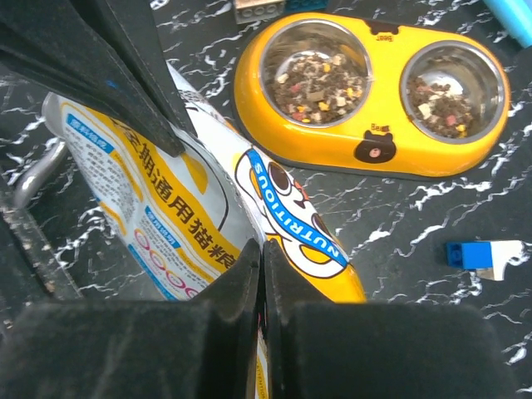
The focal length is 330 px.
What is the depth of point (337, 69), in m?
0.422
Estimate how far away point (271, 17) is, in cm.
44.5
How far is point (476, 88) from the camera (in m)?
0.428
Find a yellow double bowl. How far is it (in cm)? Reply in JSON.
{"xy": [379, 137], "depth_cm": 39.2}
